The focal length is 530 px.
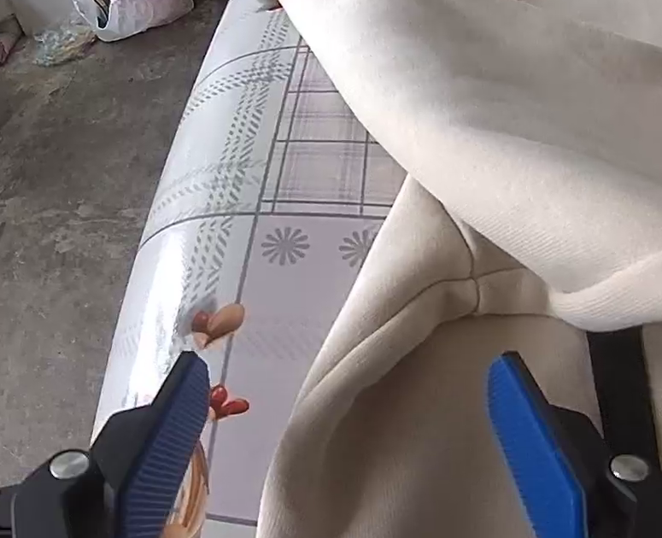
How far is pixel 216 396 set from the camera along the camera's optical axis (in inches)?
5.49

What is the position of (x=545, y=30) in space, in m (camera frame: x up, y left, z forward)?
(0.084, -0.077, 0.162)

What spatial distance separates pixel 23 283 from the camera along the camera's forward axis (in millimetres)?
763

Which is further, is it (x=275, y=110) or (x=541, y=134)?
(x=275, y=110)

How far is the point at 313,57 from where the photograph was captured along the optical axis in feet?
0.70

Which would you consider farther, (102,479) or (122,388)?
(122,388)

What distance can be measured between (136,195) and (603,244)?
0.83 m

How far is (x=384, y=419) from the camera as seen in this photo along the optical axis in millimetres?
120

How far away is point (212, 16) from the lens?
3.639 ft

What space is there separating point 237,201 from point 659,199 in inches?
5.16

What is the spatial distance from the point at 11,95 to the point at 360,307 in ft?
4.31

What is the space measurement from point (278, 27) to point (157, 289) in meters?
0.14

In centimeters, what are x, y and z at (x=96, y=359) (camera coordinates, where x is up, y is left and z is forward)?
(-13.1, 33.0, 68.2)

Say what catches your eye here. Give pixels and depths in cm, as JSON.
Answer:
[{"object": "cream jacket", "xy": [641, 70], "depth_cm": 16.0}, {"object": "bed", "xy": [257, 138], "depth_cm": 19.1}]

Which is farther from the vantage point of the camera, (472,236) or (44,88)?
(44,88)

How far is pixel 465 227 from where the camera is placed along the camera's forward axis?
0.432 ft

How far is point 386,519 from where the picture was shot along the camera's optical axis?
0.346 ft

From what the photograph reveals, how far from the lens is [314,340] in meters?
0.14
